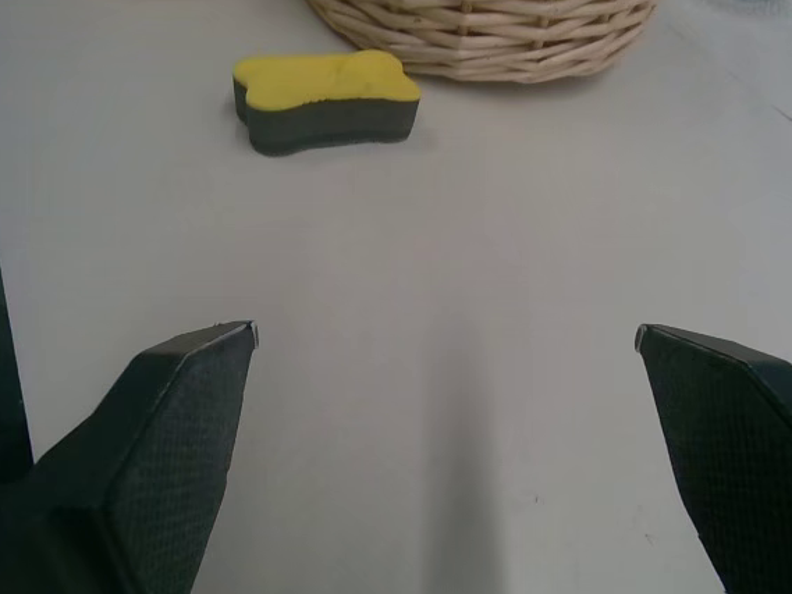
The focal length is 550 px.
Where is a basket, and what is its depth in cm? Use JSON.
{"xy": [526, 38], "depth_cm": 23.9}
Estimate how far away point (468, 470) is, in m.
0.16
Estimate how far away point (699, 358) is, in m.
0.08
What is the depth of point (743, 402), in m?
0.07
